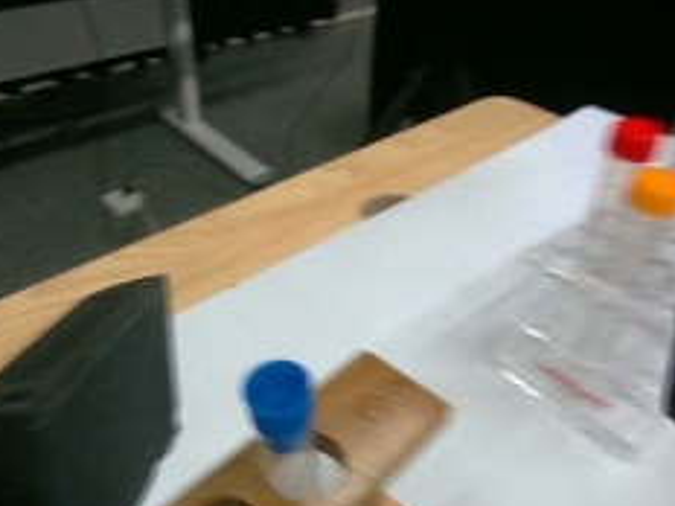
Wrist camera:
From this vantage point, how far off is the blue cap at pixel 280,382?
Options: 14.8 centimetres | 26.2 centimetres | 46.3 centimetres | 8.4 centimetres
14.8 centimetres
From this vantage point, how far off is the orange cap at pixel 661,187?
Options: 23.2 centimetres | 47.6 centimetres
23.2 centimetres
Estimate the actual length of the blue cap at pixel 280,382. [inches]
0.8 inches
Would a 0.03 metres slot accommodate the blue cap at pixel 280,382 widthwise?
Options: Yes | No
Yes
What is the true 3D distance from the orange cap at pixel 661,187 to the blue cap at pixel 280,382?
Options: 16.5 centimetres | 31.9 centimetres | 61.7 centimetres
16.5 centimetres
